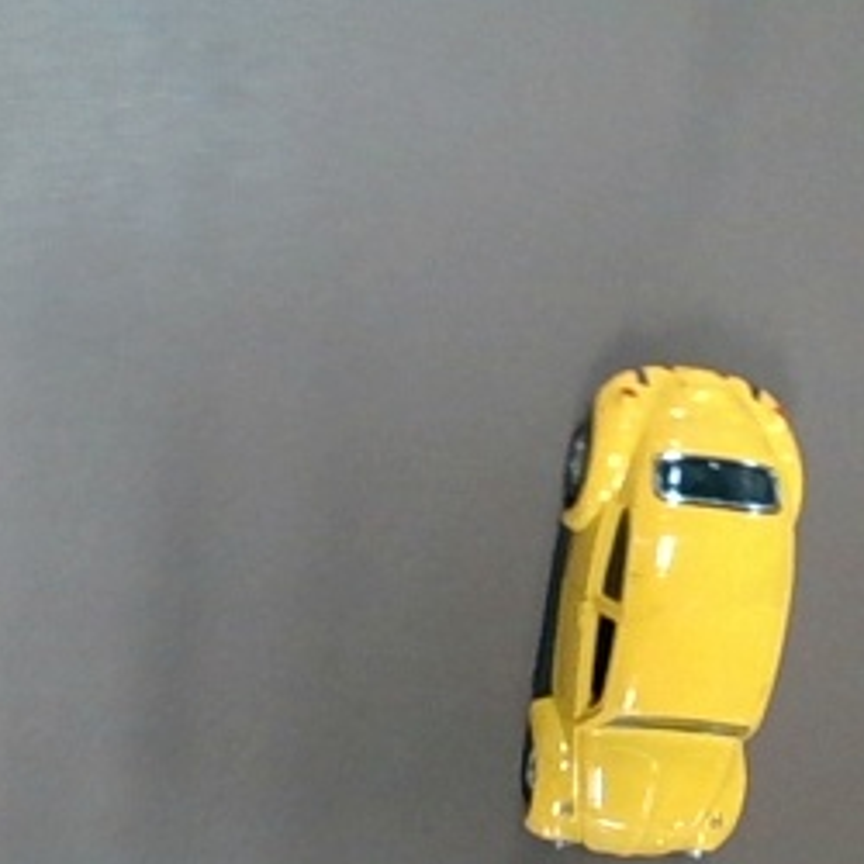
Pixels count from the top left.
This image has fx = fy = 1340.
Figure out the length of the yellow beetle car. 106 mm.
Teleop here, how wide is the yellow beetle car so I can set the jaws? 51 mm.
Estimate the distance from the camera to the yellow beetle car. 271 mm.
